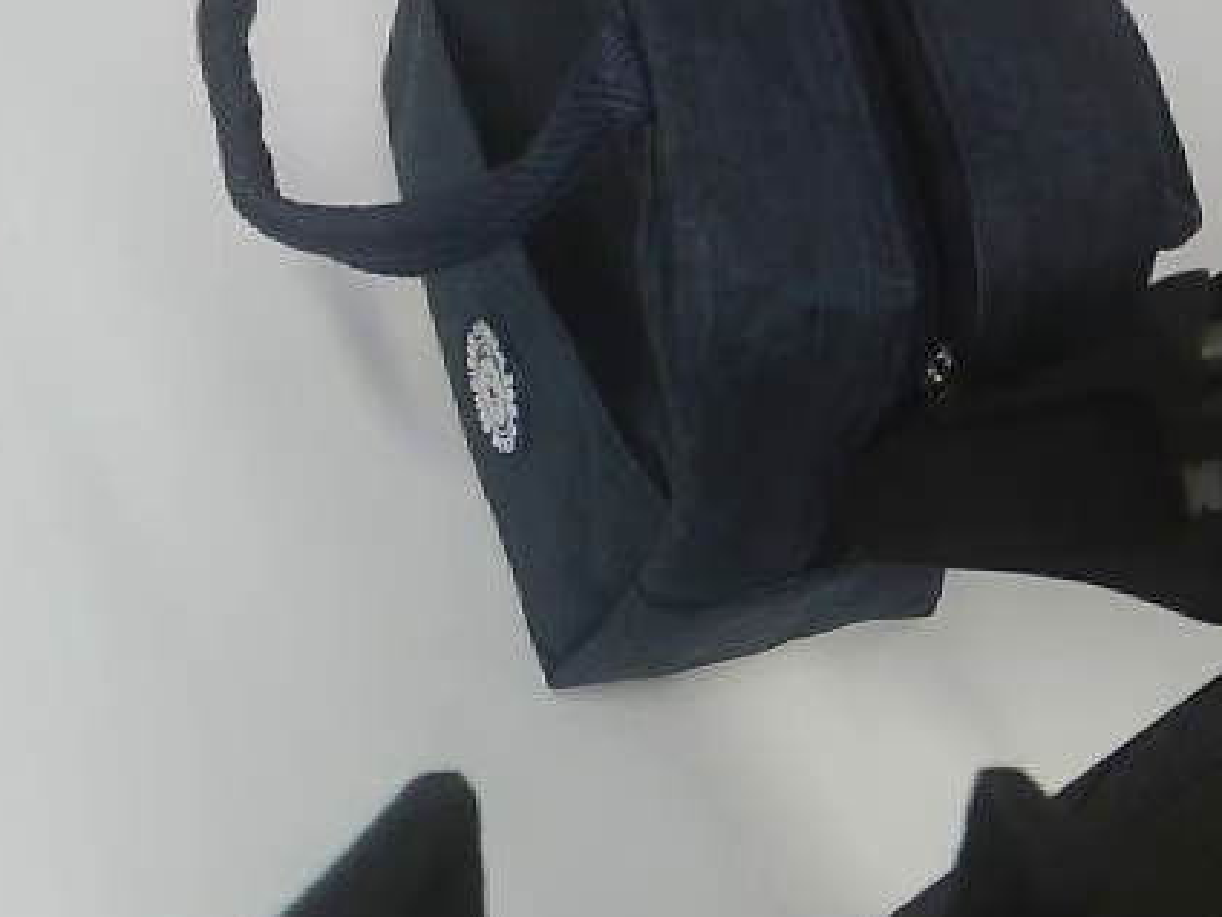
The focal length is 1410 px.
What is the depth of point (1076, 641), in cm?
43.6
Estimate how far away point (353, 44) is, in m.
0.489
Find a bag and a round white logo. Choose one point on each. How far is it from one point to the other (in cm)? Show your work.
Bag: pixel (782, 142), depth ≈ 26.0 cm
Round white logo: pixel (494, 379), depth ≈ 37.5 cm
Gap in the image plane ≈ 7.7 cm
Depth gap = 37.5 - 26.0 = 11.5 cm
Distance = sqrt(gap in the image plane^2 + depth gap^2) = sqrt(7.7^2 + 11.5^2) = 13.8 cm
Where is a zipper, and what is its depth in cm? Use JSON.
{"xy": [903, 82], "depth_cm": 27.2}
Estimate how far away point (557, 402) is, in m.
0.332
